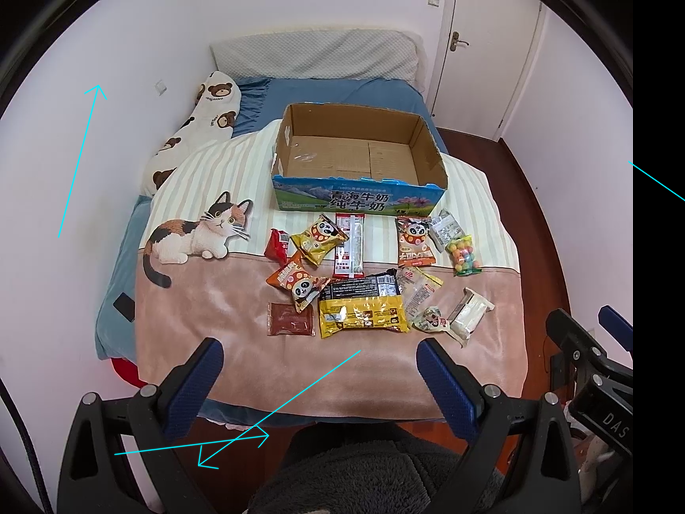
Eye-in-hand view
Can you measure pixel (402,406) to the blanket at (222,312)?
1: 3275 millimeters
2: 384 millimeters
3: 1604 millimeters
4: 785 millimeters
2
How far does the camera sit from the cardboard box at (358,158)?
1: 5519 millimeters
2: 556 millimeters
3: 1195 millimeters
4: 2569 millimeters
2
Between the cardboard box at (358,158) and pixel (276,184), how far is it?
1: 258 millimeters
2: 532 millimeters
1
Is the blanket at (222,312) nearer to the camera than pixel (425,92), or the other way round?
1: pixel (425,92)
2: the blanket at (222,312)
2
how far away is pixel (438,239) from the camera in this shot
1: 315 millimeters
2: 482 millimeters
2
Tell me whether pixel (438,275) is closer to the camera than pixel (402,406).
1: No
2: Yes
1
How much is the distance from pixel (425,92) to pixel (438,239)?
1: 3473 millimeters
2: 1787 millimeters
2
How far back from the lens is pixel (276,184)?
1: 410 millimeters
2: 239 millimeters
1
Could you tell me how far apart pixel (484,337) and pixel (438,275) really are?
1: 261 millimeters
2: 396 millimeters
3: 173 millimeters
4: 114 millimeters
3
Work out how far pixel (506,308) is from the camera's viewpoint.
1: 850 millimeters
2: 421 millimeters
2
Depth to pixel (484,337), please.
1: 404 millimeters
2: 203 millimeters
1
